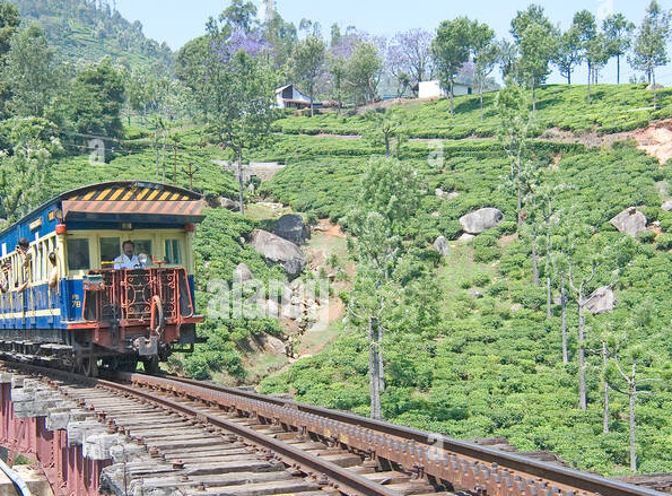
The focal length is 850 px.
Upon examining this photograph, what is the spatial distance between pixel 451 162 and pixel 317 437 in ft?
203

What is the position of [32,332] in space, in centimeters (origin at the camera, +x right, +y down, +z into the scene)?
(-652, 180, 1760)

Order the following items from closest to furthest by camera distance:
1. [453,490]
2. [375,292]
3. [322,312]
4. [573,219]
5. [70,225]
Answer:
[453,490]
[70,225]
[375,292]
[573,219]
[322,312]

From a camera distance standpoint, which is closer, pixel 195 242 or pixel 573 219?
pixel 573 219

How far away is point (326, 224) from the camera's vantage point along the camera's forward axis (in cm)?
5733

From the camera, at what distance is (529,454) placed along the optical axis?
8.53m

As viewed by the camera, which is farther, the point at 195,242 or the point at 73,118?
the point at 73,118

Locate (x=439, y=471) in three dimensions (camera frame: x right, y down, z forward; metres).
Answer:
(0.94, 2.03, 7.57)

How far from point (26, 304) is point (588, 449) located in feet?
54.9

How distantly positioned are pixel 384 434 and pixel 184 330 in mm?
8051

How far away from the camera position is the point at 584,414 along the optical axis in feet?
94.3

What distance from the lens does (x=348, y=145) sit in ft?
268

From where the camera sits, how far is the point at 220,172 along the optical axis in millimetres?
69641

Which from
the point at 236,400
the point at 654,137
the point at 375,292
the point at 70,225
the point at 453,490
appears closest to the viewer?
the point at 453,490

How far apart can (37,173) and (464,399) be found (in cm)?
2543

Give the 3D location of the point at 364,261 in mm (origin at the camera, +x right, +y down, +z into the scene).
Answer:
(956, 518, 30067)

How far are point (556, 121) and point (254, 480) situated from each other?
72.5 metres

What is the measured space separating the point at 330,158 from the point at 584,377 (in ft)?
156

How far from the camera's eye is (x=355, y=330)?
116 feet

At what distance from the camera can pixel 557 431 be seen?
2733 cm

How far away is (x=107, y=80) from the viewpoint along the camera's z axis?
78.9 m

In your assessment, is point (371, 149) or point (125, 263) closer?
point (125, 263)

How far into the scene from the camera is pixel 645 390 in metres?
32.4
